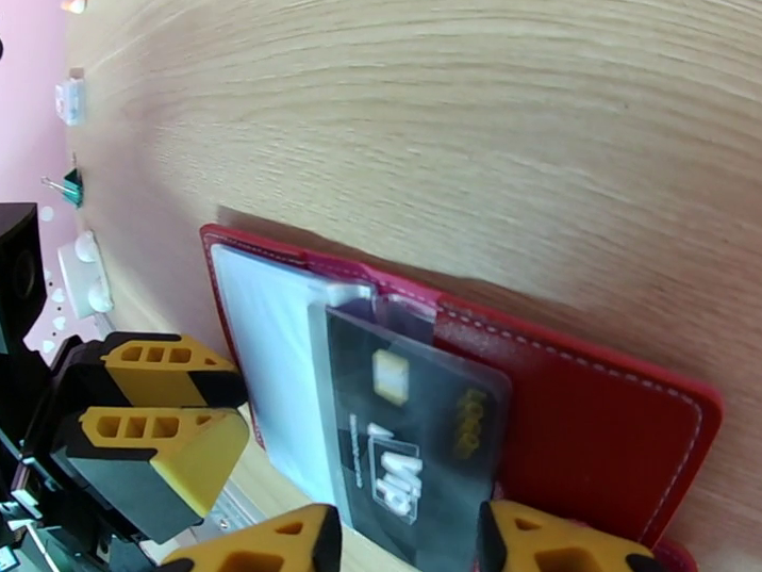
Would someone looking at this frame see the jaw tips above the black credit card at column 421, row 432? no
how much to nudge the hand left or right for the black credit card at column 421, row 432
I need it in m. 0.002 m right
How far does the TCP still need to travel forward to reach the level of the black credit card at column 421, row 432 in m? 0.016 m
